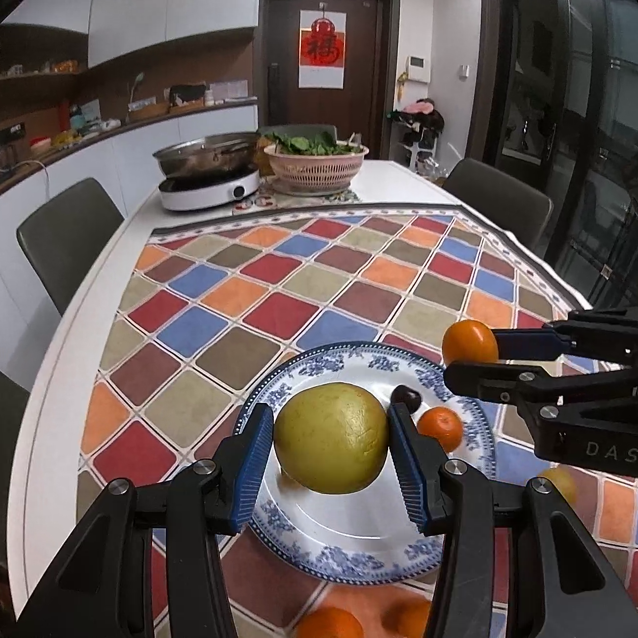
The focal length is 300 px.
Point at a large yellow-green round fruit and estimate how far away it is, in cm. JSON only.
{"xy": [331, 435], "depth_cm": 9.7}
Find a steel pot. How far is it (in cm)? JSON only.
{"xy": [214, 156], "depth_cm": 50.2}
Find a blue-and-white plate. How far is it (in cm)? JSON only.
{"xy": [361, 537], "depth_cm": 17.7}
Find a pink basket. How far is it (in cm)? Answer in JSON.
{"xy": [312, 173], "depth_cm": 57.7}
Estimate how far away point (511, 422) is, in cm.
24.8
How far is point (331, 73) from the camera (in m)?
1.57
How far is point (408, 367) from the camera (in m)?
0.28
